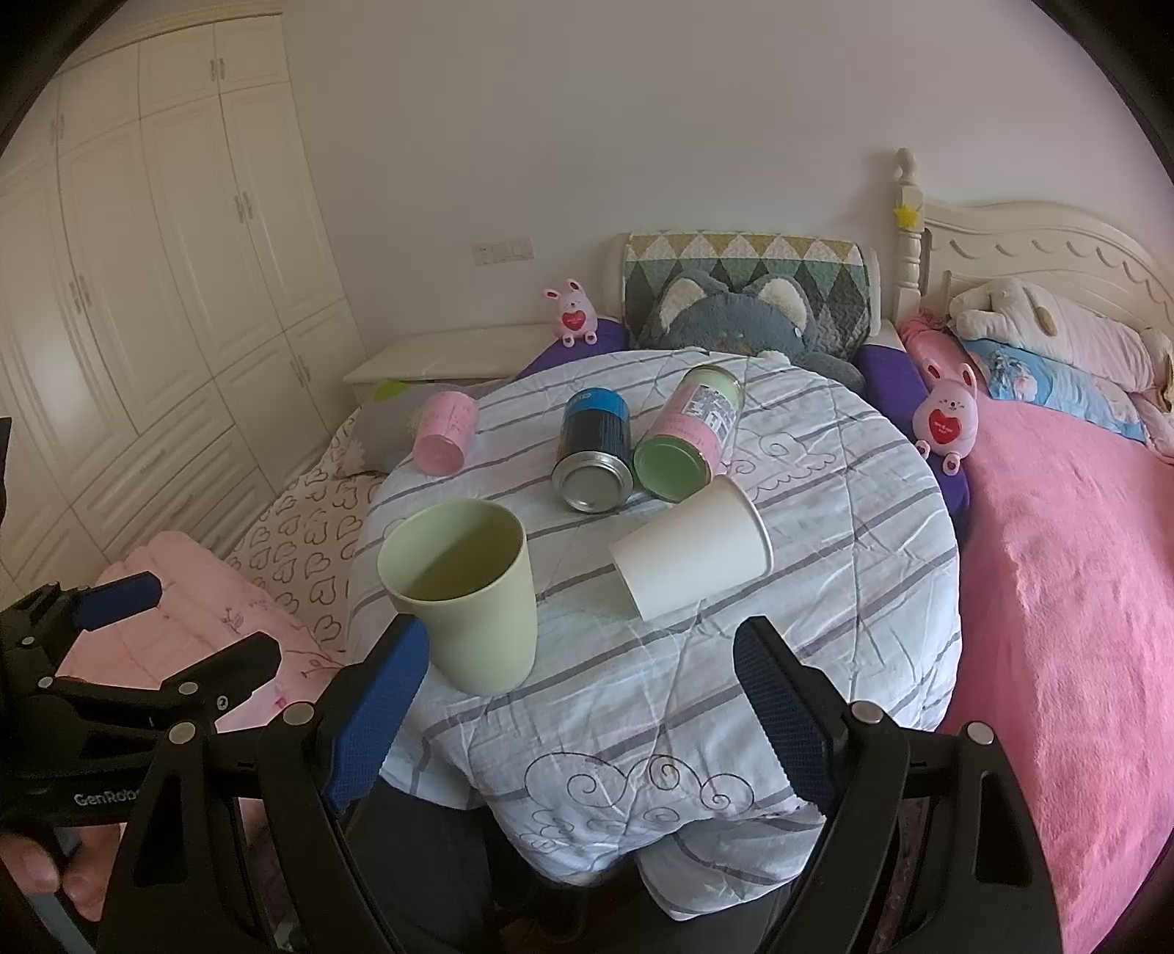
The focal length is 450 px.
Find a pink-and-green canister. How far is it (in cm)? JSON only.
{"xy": [687, 437], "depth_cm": 33.8}
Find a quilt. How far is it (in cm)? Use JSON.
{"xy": [844, 588], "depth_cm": 27.1}
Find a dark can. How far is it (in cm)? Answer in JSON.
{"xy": [593, 456], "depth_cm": 34.9}
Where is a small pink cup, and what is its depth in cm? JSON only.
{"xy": [441, 430], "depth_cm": 43.3}
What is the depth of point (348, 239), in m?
1.632
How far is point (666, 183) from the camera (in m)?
1.077
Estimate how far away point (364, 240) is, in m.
1.614
